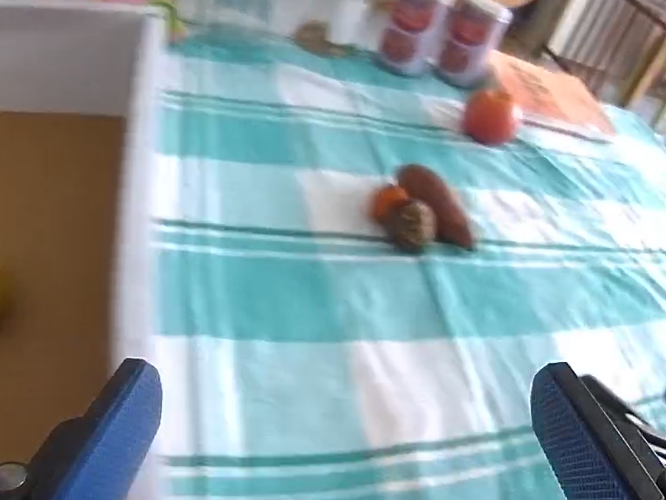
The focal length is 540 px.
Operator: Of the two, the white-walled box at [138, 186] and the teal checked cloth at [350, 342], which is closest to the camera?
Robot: Looks like the white-walled box.
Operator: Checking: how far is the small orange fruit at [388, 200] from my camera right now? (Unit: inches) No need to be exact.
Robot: I'd estimate 17 inches.
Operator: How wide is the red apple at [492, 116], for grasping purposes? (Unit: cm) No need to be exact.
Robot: Close to 6 centimeters.
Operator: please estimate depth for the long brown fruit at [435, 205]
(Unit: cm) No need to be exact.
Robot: Somewhere near 44 centimeters.
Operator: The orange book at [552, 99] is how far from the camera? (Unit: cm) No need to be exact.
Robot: 71 centimeters or so.
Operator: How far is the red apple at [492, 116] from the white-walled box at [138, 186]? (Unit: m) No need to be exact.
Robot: approx 0.44 meters
